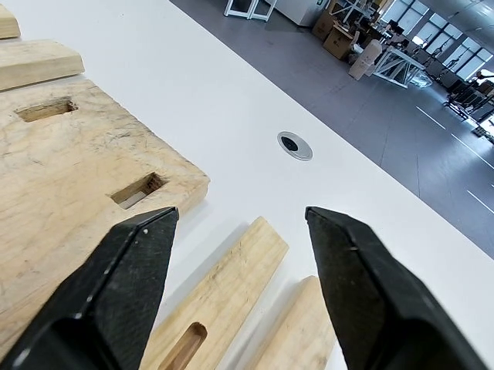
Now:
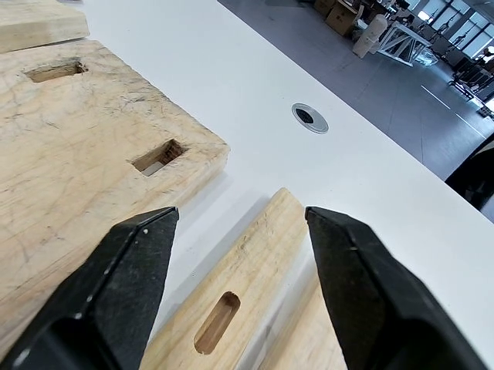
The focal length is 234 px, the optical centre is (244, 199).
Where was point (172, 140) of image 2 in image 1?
[153, 173]
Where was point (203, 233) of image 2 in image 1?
[179, 262]
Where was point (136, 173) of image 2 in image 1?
[114, 207]
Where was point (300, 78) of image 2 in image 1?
[288, 106]
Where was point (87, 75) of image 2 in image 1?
[76, 113]
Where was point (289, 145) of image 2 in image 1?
[273, 172]
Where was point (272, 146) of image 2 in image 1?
[255, 174]
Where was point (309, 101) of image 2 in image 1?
[294, 129]
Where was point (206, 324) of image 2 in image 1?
[171, 355]
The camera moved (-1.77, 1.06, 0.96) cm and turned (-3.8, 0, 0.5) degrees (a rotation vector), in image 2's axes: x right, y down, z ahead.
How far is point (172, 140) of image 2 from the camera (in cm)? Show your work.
In image 1: (153, 173)
Lens distortion: small
With the camera's turn undone = (153, 173) rotated by (3.8, 0, -0.5) degrees = (152, 158)
Parallax in x = 152 - 172 = -20 px
Pixels from centre = 152 - 244 = -92 px
Depth = (focal length * move right - pixels from centre * move ahead) / parallax = (234 * (-1.77) - (-92) * 0.96) / (-20) = (-414.18 - (-88.32)) / (-20) = -325.86 / (-20) = 16.3 cm
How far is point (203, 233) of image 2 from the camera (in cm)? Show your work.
In image 1: (179, 262)
Lens distortion: small
With the camera's turn undone = (179, 262) rotated by (3.8, 0, -0.5) degrees = (180, 246)
Parallax in x = 180 - 203 = -23 px
Pixels from centre = 180 - 244 = -64 px
Depth = (focal length * move right - pixels from centre * move ahead) / parallax = (234 * (-1.77) - (-64) * 0.96) / (-23) = (-414.18 - (-61.44)) / (-23) = -352.74 / (-23) = 15.3 cm
